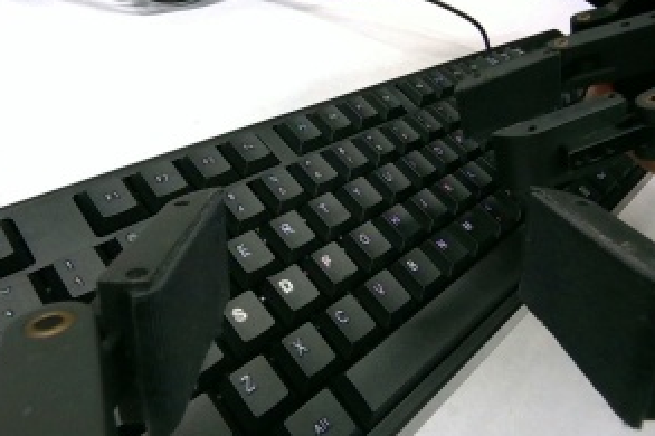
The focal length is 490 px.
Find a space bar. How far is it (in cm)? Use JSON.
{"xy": [387, 370], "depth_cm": 15.4}
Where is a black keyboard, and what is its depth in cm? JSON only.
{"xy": [374, 218], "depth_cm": 20.1}
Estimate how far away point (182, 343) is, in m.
0.080
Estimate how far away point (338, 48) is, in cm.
31.6
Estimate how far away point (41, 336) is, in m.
0.064
